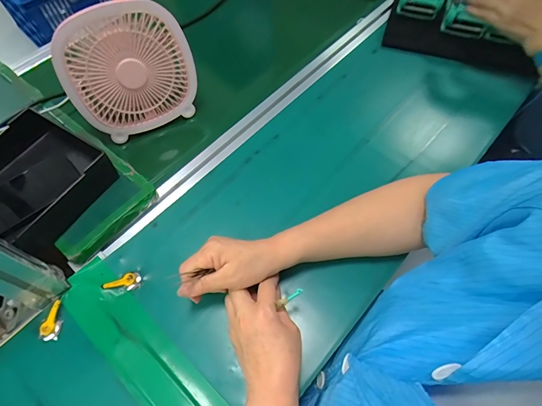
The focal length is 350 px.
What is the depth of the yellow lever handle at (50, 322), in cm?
43.0
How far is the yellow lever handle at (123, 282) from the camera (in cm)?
45.9
